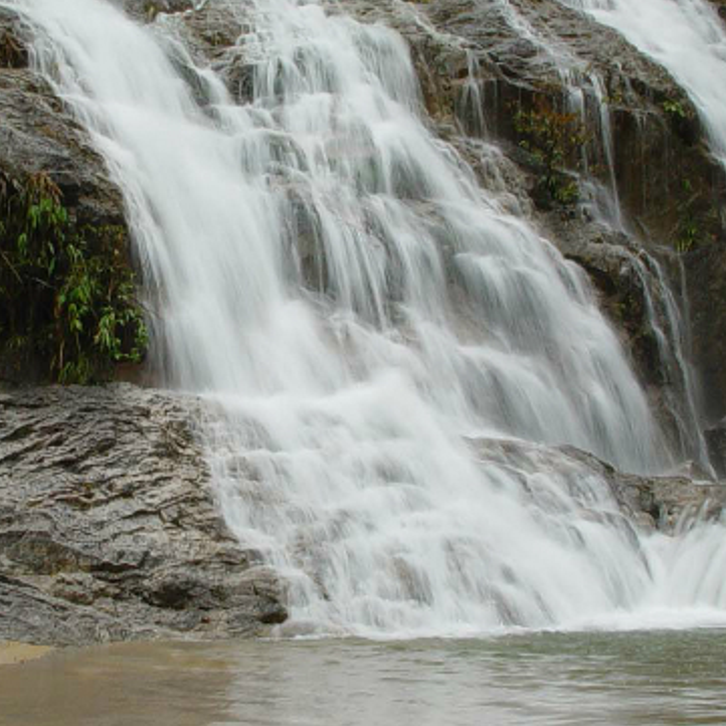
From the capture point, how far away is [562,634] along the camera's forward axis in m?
6.73

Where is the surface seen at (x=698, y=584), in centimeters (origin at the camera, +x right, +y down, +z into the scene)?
(206, 136, 812)

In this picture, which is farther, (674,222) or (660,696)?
(674,222)

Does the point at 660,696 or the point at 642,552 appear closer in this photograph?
the point at 660,696

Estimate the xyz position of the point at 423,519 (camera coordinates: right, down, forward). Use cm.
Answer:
(36, 95, 796)

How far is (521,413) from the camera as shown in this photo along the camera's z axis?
10566 millimetres

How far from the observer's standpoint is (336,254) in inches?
426

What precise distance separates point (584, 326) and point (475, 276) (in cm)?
106

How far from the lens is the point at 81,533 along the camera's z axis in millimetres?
7160

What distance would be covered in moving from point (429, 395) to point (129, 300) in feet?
7.96

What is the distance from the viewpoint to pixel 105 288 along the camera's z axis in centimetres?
917

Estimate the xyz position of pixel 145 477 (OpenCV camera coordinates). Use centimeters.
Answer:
(-128, 68, 769)

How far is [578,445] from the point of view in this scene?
10.7m

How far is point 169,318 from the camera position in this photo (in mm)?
9550

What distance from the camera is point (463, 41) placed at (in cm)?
1386

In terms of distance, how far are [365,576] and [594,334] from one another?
4800 mm

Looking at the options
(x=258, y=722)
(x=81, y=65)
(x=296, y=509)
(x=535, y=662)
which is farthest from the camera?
(x=81, y=65)

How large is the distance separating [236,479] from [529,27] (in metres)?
8.45

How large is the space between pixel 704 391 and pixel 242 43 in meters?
5.68

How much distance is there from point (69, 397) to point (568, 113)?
6.95 m

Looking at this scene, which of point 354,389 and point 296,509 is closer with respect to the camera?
point 296,509

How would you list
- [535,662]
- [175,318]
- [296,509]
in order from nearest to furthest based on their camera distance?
[535,662]
[296,509]
[175,318]

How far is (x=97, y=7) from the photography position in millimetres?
12689
